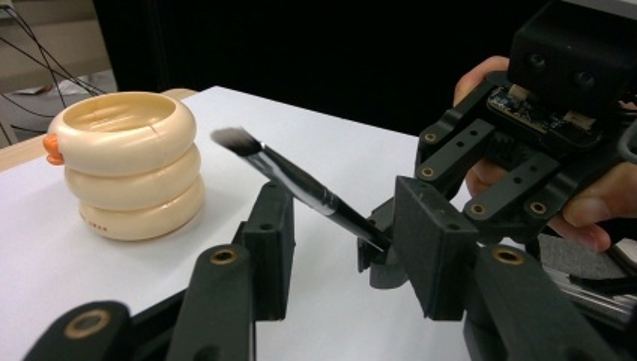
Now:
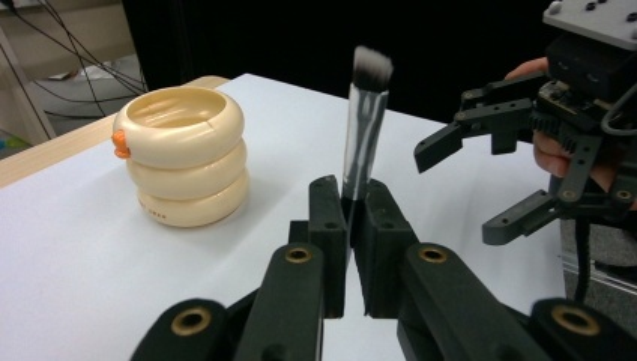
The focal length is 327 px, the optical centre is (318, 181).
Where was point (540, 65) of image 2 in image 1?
[493, 71]
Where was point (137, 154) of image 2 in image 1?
[71, 160]
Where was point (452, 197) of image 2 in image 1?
hidden
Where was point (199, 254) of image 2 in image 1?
[142, 270]
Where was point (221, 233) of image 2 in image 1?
[170, 247]
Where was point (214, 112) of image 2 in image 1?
[162, 117]
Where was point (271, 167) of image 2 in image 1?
[231, 178]
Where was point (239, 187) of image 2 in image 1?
[192, 198]
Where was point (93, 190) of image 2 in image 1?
[34, 202]
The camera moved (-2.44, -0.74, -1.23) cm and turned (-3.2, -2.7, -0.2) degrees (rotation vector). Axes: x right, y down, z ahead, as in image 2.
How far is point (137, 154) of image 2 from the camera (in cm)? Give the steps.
In image 1: (71, 160)
Lens distortion: small
Corrected for the turn = (71, 160) rotated by (3.2, 2.7, 0.2) degrees = (93, 142)
Shift in x = 93 - 137 = -44 px
Pixels from centre = 93 - 318 = -225 px
Depth = (focal length × move right - pixels from centre × move ahead) / shift = (327 × (-2.44) - (-225) × (-1.23)) / (-44) = (-797.88 - 276.75) / (-44) = -1074.63 / (-44) = 24.4 cm
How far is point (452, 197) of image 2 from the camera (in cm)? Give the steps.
In image 1: hidden, so can't triangulate
Estimated depth ≈ 34.8 cm
